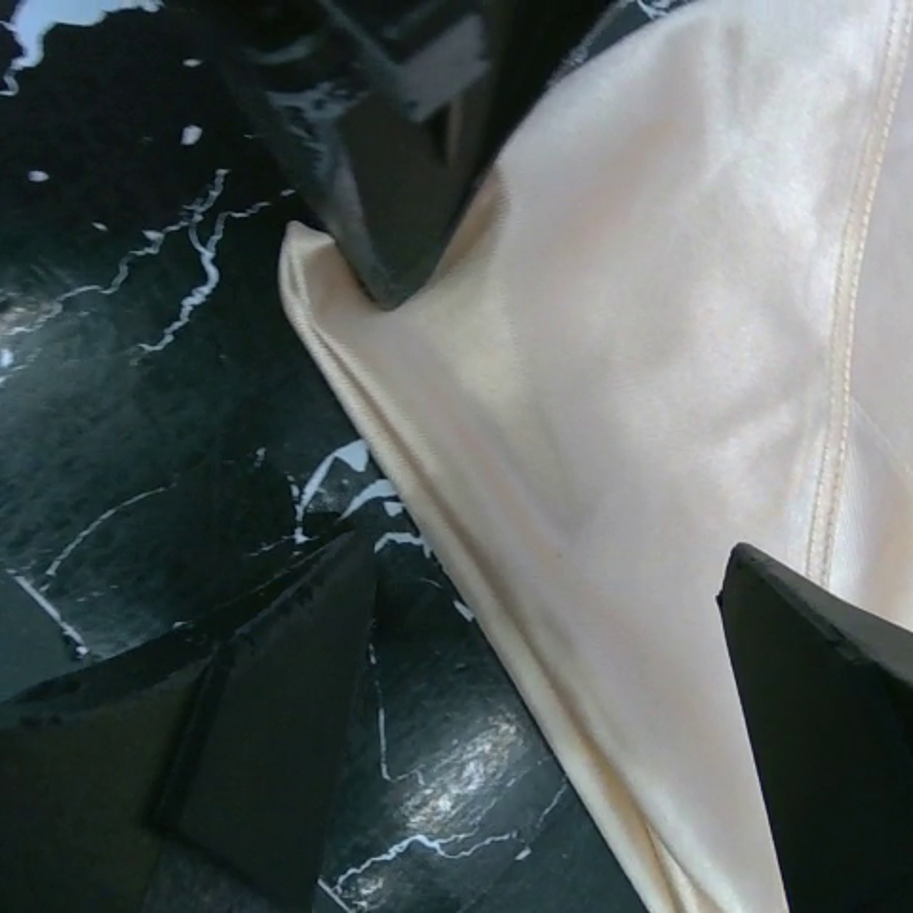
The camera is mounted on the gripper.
How far ahead, along the approach direction, is the cloth at (x=796, y=293) from the gripper fingers in m?
Answer: 0.099m.
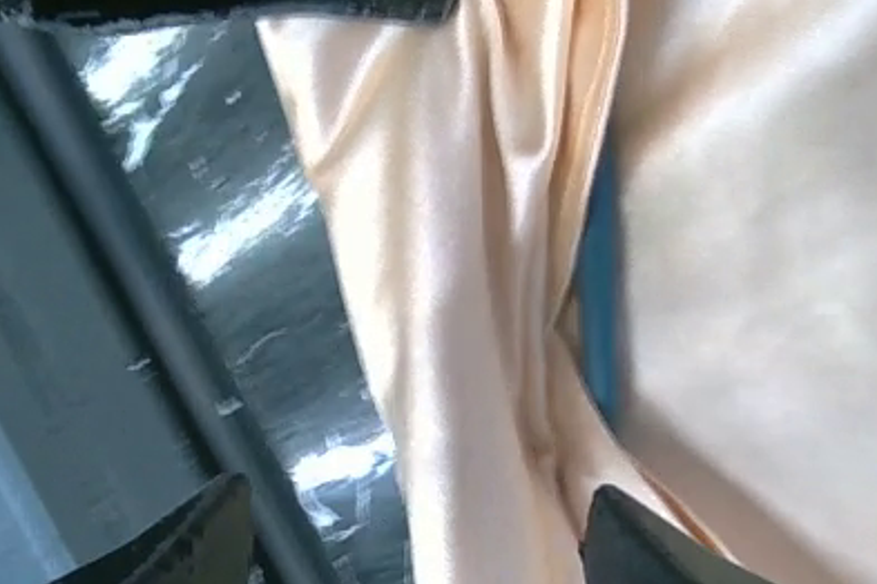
How far ahead, along the approach direction, is the satiny cloth at (x=849, y=45) from the gripper fingers in m?
Answer: 0.060m.
